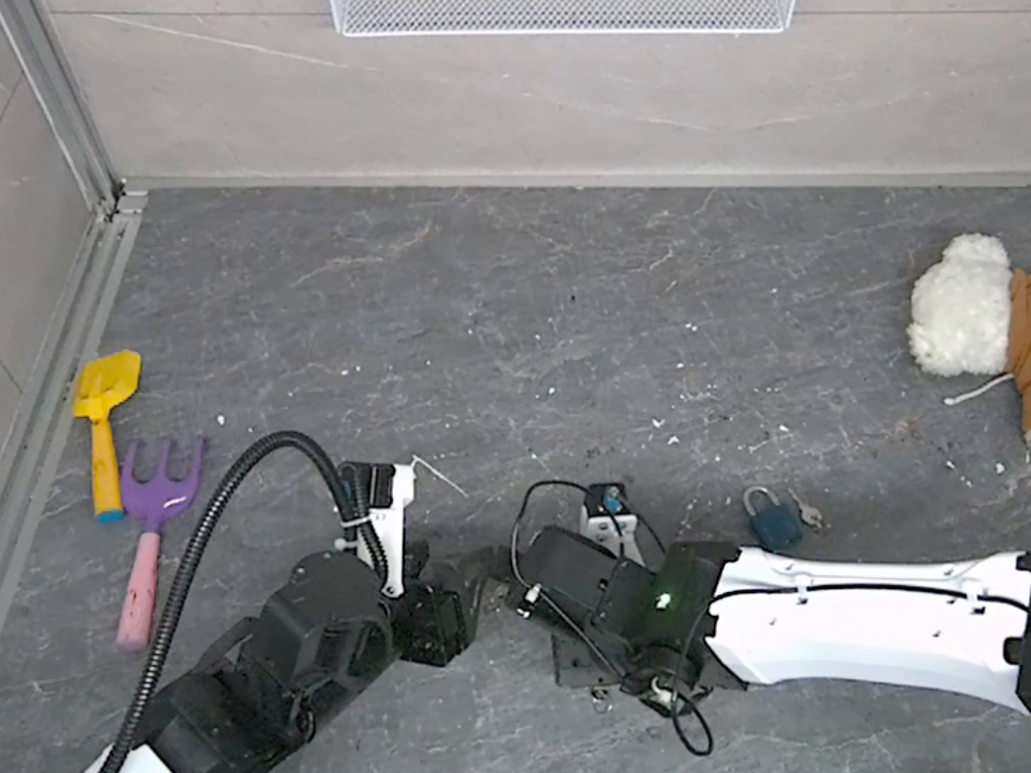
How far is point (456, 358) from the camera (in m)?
1.077
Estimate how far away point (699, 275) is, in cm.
114.6
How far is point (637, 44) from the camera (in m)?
1.119
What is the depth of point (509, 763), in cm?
82.1
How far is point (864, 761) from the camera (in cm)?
82.3
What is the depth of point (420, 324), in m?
1.099
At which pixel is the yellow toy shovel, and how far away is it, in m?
(108, 382), 1.033 m
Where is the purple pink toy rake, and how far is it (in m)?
(167, 495), 0.957 m
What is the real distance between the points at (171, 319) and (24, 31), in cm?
33.3
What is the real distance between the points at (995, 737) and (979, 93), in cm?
69.3
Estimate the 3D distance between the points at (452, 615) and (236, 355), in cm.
46.6
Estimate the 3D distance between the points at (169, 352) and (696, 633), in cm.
70.3
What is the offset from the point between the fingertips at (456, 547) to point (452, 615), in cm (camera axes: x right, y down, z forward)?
0.5, 2.4, -8.9
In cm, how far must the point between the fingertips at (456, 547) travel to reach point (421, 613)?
10.6
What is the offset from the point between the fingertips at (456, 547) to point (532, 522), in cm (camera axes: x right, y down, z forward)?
5.8, 1.5, 14.4
